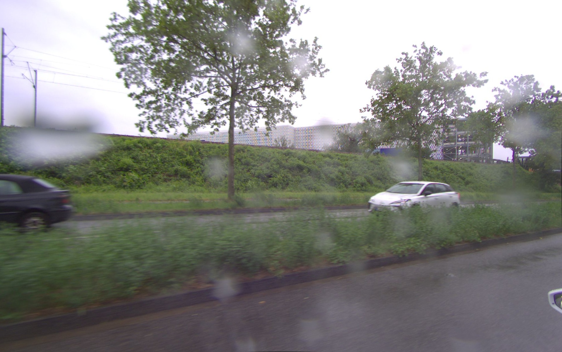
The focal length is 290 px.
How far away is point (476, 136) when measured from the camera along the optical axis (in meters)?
30.0

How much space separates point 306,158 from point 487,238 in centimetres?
2881

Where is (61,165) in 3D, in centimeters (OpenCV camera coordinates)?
(-1733, -92, 2256)

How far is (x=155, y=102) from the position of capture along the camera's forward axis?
13530mm

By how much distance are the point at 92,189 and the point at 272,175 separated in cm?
2330

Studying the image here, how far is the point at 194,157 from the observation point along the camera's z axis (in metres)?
29.1

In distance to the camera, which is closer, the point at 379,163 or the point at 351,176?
the point at 351,176

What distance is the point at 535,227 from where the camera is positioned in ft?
28.1

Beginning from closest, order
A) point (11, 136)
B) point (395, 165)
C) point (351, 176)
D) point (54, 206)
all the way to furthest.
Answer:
point (54, 206)
point (11, 136)
point (351, 176)
point (395, 165)

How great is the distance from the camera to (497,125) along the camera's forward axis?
30.2 metres

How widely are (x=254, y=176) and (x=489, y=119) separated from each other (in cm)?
2378

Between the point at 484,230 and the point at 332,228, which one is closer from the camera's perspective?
the point at 332,228

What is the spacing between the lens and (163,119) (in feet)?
44.7

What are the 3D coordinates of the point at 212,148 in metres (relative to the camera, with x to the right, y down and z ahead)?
(-7.78, -3.13, 32.00)

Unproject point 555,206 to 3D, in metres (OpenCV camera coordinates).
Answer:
(10.10, 1.01, 10.68)

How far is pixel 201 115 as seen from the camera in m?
15.1

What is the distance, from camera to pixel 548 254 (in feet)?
28.5

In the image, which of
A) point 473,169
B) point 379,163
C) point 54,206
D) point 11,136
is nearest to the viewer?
point 54,206

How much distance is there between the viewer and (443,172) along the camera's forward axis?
4713 cm

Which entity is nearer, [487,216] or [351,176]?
[487,216]

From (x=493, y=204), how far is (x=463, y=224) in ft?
13.2

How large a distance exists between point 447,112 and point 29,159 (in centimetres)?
3195

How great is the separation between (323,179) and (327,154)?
731 centimetres
